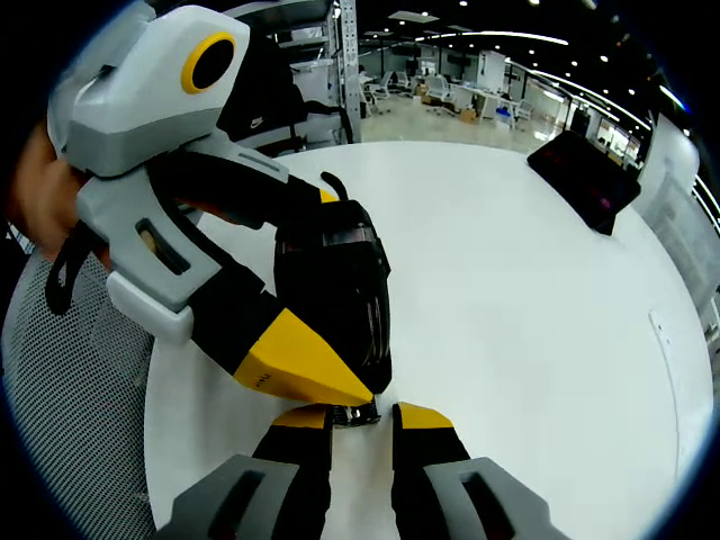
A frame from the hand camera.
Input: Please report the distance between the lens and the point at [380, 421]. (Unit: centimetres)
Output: About 12 centimetres from the camera.
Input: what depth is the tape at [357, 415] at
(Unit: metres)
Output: Estimated at 0.12 metres.
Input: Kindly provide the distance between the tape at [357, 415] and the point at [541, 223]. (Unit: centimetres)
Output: Roughly 29 centimetres in a straight line.
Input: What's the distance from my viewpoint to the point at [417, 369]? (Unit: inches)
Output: Close to 6 inches.
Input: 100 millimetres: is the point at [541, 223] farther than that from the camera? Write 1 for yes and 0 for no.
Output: 1
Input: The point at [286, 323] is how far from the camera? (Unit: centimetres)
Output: 7 centimetres from the camera.
